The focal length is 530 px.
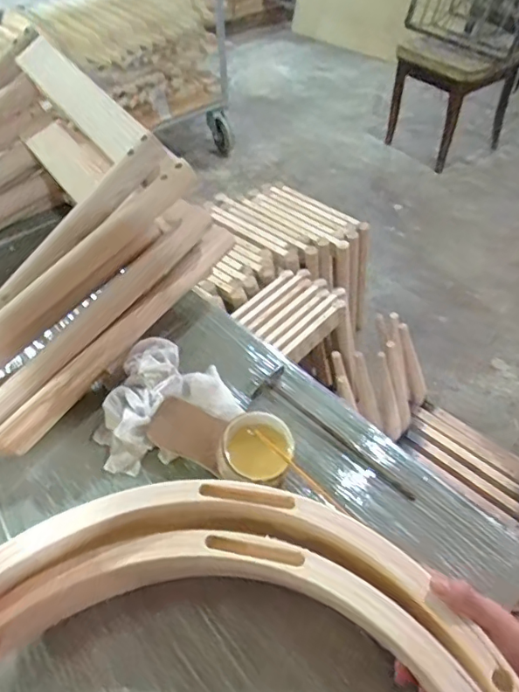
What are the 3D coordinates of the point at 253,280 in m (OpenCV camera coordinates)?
(-0.016, -0.182, 1.448)

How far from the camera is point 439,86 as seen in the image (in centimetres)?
248.0

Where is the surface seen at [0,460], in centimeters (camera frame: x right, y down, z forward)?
(-30.7, 13.6, 62.2)

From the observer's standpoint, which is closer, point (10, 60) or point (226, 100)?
point (10, 60)

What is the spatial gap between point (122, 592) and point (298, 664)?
0.603 ft

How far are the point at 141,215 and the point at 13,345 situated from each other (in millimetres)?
231

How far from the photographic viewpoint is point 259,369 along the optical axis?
718 millimetres

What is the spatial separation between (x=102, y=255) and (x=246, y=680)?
1.631ft

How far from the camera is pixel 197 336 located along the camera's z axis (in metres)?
0.763

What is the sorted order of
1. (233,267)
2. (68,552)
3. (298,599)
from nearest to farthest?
(68,552) < (298,599) < (233,267)

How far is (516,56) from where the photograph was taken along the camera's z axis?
2.144 metres

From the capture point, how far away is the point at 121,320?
683 millimetres

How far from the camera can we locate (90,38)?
2099 millimetres

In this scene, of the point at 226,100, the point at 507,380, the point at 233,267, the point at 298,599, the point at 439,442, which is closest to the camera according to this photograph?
the point at 298,599

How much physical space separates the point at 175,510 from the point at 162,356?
236mm

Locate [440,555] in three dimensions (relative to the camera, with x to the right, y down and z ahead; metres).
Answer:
(0.189, 0.218, 0.547)

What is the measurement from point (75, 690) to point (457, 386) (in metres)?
1.508

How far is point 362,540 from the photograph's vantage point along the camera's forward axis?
0.453 meters

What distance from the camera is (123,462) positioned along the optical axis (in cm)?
62.2

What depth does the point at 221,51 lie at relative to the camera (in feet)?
7.879

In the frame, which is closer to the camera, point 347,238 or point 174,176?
point 174,176

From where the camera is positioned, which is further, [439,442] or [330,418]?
[439,442]

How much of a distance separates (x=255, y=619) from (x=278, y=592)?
3.2 cm
